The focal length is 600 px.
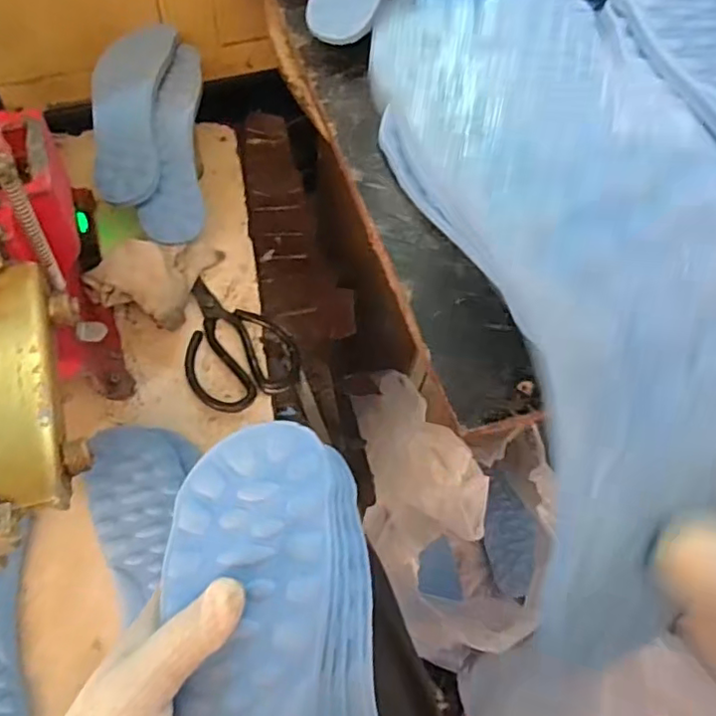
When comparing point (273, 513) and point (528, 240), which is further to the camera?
point (273, 513)

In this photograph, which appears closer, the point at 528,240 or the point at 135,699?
the point at 528,240

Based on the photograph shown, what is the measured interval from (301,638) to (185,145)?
46.5cm

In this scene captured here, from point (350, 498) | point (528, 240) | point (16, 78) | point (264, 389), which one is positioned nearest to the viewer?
point (528, 240)

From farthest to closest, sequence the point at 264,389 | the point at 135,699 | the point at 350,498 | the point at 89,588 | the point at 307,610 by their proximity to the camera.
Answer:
the point at 264,389 → the point at 89,588 → the point at 350,498 → the point at 307,610 → the point at 135,699

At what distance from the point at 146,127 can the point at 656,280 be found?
508 mm

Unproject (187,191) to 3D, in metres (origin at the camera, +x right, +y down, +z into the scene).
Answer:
(-0.168, -0.160, 0.566)

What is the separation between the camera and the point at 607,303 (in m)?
0.173

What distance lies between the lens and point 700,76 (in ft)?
1.172

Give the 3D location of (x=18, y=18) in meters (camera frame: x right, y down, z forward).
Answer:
(-0.342, -0.339, 0.571)

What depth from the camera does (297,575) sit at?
0.904 ft

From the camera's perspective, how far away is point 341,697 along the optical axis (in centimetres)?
27.8

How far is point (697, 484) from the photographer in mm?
187

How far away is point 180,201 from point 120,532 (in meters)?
0.309

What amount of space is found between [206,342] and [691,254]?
448 mm

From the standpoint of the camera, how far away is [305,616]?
26.9cm

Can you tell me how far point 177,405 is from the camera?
52.8cm

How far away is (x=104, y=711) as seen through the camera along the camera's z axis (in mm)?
232

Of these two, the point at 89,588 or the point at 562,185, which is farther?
the point at 89,588

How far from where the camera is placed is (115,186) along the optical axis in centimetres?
52.3

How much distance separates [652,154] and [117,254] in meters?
0.466

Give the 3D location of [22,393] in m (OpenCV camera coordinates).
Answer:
(-0.178, 0.019, 0.301)

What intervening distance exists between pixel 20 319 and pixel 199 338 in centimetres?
23.5
